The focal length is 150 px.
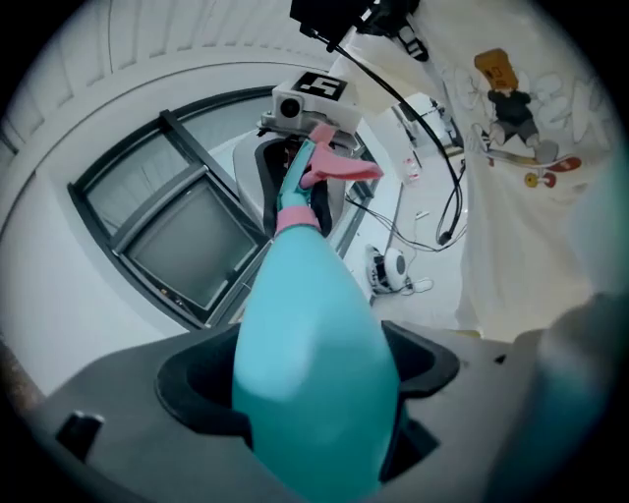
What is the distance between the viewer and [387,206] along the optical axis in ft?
6.961

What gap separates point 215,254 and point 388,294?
5.514 feet

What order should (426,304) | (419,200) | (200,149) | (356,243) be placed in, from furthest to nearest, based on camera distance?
1. (419,200)
2. (356,243)
3. (426,304)
4. (200,149)

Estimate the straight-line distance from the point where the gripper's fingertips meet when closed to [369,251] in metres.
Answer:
1.406

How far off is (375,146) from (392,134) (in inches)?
16.97

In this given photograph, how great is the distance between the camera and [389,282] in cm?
128.4

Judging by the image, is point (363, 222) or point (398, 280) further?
point (363, 222)

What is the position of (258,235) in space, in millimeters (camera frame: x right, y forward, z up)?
(-466, 1229, 141)

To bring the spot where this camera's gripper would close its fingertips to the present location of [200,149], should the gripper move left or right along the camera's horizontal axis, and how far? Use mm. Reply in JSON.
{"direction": "left", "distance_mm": 831}

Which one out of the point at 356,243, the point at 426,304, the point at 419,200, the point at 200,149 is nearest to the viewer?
the point at 200,149

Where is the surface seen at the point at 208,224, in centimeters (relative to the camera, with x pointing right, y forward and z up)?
(-84.1, 104.5, 22.0)

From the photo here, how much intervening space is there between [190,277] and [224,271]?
0.292m

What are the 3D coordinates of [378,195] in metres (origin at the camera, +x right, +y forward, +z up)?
(1.124, 2.331, 0.973)

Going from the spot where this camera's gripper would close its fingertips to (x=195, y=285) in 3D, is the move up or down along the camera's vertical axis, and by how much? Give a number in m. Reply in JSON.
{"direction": "down", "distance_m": 0.217}

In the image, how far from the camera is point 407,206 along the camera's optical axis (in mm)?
2112

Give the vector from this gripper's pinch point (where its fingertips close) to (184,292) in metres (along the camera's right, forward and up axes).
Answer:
(-1.007, 0.807, -0.262)

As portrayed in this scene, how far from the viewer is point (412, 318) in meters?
1.091

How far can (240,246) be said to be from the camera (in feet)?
4.195

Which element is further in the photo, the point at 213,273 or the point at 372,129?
the point at 372,129

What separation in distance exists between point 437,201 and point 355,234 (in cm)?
138.5

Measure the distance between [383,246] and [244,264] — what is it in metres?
1.594

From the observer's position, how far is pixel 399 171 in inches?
97.50

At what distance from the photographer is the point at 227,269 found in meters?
1.202

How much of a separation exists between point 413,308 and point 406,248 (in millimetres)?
784

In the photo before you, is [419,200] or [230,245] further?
[419,200]

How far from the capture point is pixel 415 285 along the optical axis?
126.7 cm

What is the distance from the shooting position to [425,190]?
2.093m
